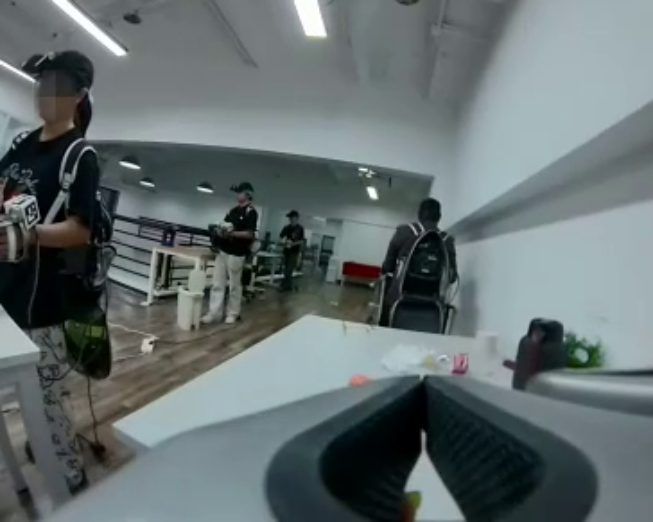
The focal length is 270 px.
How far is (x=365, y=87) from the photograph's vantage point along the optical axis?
9.686 ft

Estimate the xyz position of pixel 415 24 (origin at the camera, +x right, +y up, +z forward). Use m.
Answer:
(0.646, 2.139, 1.838)

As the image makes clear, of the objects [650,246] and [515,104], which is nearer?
[650,246]

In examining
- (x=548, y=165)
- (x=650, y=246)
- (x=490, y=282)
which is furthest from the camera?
(x=490, y=282)

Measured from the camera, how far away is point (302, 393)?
59.1 cm

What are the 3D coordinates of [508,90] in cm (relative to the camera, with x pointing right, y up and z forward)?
(101.5, 103.2, 117.1)

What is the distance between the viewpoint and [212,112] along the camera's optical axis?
132.16 inches

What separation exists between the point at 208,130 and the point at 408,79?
2573 mm

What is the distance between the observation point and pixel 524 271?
1.14 m

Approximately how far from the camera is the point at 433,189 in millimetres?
2828

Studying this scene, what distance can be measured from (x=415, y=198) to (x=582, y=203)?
4.20 meters

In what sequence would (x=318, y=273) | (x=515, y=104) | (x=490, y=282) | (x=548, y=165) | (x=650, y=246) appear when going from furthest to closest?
(x=318, y=273), (x=490, y=282), (x=515, y=104), (x=548, y=165), (x=650, y=246)

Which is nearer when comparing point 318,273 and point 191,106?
point 191,106

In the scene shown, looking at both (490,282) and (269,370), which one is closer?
(269,370)

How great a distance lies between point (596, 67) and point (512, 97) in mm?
793

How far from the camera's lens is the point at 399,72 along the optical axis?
102.94 inches

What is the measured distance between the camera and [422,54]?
220.6 centimetres

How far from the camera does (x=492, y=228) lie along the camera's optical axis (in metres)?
1.69

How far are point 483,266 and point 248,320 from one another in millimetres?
2663

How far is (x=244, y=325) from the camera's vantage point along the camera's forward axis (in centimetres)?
313.0

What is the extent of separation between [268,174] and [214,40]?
2.56 m

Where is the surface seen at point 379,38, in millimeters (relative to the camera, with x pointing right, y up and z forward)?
(379, 2191, 2164)

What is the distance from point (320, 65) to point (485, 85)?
2161 millimetres
